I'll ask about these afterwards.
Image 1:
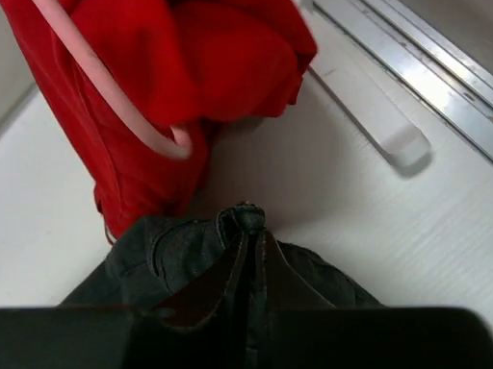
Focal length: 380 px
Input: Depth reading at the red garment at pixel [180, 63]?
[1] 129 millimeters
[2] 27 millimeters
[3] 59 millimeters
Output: 1
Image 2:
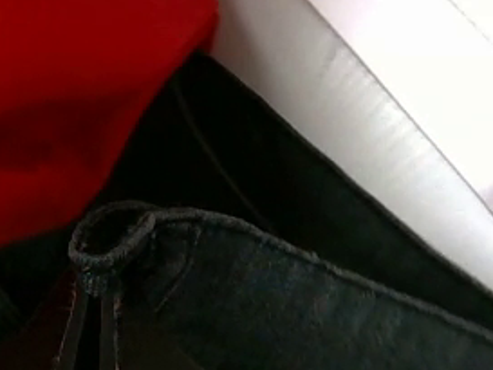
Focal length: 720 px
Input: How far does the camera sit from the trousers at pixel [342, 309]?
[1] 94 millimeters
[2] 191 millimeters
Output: 2
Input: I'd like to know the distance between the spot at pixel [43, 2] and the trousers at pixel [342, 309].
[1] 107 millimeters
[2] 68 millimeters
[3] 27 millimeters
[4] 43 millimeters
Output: 1
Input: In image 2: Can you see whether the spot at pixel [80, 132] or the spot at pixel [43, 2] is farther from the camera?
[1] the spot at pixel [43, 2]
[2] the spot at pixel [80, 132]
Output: 2
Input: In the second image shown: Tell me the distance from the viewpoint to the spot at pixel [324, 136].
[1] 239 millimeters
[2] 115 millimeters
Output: 1
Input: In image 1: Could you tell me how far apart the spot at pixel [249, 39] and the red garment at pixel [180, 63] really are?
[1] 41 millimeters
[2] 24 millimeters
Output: 1
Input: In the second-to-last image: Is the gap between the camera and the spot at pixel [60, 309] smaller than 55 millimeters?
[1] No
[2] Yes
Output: 2
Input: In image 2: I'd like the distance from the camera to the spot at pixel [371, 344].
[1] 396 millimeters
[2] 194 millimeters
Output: 2
